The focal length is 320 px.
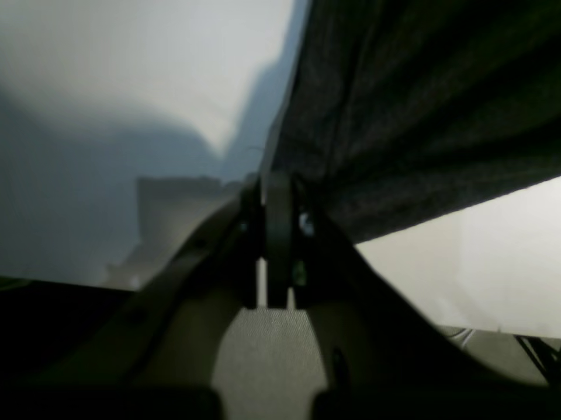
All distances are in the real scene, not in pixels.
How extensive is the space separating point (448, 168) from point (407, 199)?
0.019 m

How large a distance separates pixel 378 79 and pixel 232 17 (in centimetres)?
6.3

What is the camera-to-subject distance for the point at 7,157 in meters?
0.161

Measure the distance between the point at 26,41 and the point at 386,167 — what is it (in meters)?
0.171

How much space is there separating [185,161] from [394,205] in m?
0.095

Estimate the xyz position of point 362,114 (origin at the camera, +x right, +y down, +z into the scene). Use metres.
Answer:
(0.032, -0.037, 0.124)

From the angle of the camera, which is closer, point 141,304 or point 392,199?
point 141,304

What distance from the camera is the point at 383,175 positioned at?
0.129 metres

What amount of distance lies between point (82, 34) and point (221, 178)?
8.7cm

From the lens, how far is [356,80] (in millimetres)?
123

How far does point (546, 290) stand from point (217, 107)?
169 mm

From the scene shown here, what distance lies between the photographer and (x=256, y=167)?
14.4cm

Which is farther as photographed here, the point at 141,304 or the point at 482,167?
the point at 482,167

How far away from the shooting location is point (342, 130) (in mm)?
125

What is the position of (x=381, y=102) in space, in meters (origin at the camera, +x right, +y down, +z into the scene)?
(0.039, -0.042, 0.124)

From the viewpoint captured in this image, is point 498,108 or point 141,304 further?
point 498,108

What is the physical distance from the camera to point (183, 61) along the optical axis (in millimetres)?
134

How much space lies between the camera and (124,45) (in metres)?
0.136

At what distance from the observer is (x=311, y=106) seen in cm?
12.8

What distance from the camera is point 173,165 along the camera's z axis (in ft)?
0.490

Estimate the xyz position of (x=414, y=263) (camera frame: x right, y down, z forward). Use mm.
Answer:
(62, 25, 148)
